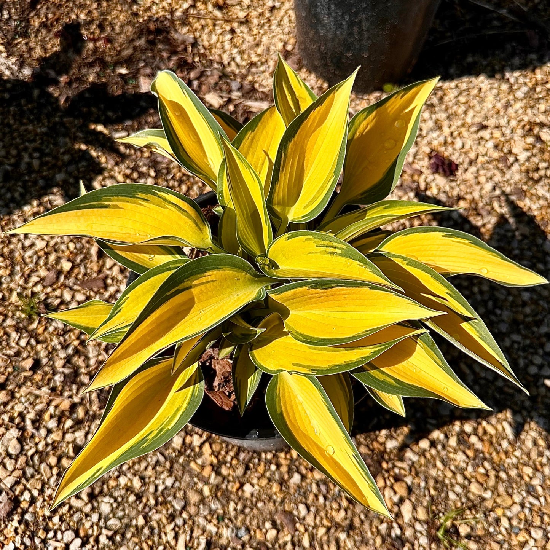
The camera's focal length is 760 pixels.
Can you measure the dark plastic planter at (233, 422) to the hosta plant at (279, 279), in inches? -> Approximately 6.6in
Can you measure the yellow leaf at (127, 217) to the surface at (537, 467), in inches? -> Approximately 19.2in
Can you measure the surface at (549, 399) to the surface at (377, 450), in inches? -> Approximately 7.6in
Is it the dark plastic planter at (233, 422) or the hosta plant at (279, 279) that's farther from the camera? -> The dark plastic planter
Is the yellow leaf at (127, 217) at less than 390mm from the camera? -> No
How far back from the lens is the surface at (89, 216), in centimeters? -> Approximately 55.2cm
